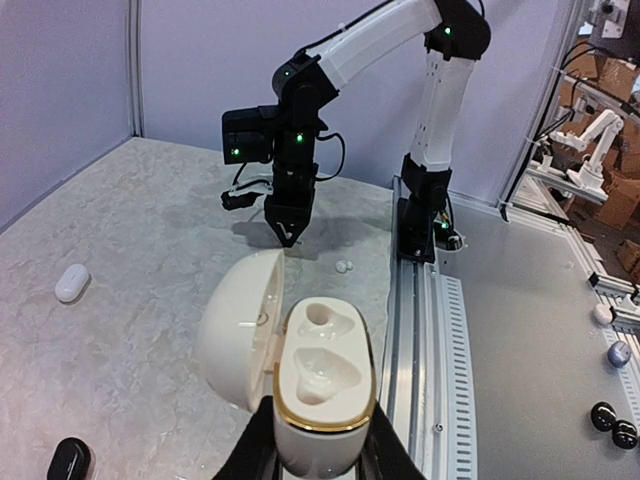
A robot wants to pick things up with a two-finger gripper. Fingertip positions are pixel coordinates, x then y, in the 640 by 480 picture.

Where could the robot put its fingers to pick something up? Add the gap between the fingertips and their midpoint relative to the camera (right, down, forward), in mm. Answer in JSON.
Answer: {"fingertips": [[55, 304], [91, 268]], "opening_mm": 83, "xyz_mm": [-352, 74, 404]}

